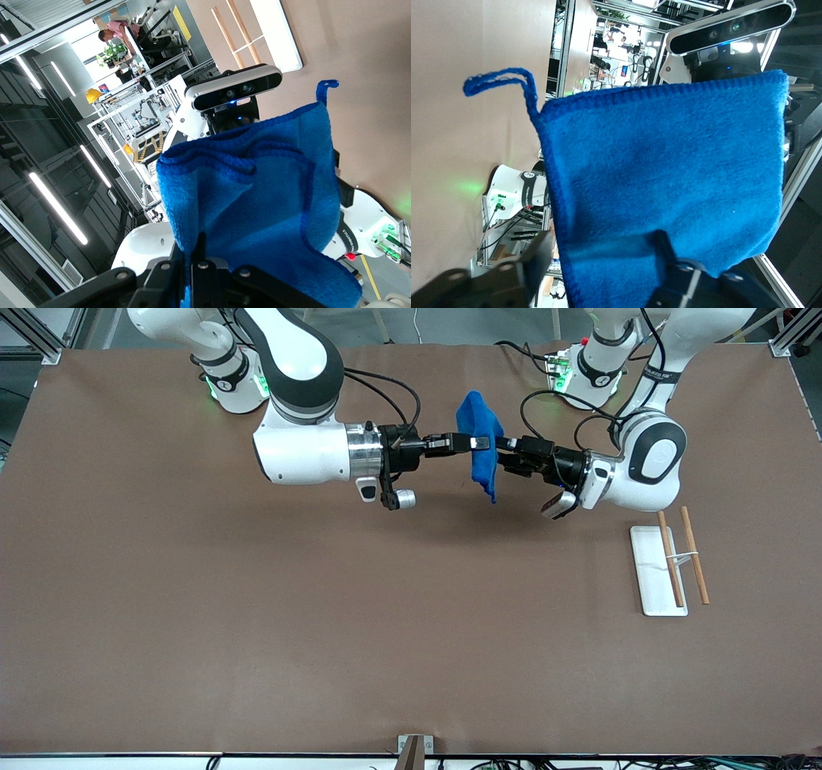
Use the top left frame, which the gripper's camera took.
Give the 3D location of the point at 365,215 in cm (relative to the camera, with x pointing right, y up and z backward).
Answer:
(46.3, -17.6, -71.9)

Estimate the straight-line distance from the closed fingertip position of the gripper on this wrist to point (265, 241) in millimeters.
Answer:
50

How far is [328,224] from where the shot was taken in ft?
0.58

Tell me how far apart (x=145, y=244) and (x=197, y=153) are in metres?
0.23

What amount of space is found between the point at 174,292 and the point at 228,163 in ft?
0.23

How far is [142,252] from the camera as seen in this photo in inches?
12.45

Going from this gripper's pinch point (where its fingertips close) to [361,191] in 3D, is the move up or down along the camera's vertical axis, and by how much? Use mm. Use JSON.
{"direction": "down", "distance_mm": 45}

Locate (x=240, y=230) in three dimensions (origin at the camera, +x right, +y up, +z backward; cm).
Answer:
(2.1, -4.9, -15.9)

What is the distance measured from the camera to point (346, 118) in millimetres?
625

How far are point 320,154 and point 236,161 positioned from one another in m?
0.07

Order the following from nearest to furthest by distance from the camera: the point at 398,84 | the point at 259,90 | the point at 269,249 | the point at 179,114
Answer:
the point at 269,249 → the point at 259,90 → the point at 179,114 → the point at 398,84

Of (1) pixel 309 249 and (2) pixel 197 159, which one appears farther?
(1) pixel 309 249

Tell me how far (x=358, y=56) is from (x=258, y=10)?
318 mm

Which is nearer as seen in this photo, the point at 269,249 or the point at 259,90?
the point at 269,249

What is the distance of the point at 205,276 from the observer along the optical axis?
10.8 centimetres

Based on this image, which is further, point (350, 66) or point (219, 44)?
point (219, 44)

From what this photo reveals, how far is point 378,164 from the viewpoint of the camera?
2.003ft

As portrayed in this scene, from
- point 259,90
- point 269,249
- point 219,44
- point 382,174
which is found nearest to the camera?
point 269,249

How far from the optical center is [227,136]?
0.499 ft

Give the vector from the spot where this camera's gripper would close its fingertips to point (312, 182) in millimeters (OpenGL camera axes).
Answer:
(82, 41, -5)

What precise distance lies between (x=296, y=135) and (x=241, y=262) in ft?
0.29

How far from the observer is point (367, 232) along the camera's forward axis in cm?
71.1

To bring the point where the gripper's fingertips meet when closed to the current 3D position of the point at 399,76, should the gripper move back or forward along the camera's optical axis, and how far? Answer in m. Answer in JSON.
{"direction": "forward", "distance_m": 0.284}

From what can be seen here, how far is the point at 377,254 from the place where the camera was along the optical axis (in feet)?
2.38

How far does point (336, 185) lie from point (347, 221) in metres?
0.68

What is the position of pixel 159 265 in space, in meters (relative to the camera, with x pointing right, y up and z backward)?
(-0.022, -0.053, -0.118)

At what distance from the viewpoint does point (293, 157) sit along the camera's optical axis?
160mm
